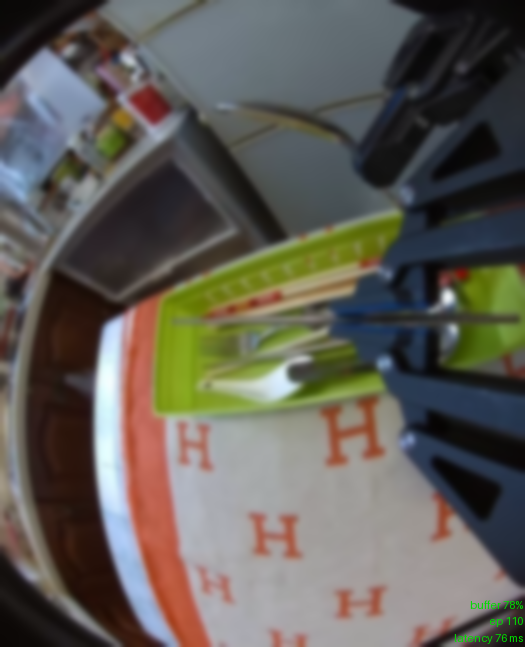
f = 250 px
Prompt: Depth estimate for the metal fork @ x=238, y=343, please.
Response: 22.3 cm

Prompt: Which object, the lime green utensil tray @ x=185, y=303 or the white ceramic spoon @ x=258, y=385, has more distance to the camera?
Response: the lime green utensil tray

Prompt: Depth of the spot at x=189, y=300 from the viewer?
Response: 23.7 cm

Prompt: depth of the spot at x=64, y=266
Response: 57.9 cm

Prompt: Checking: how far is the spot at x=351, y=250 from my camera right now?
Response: 18.5 cm

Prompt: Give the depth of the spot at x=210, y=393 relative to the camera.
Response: 22.3 cm

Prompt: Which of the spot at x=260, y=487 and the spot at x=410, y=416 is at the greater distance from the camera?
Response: the spot at x=260, y=487

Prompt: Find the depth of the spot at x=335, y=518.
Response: 14.3 cm

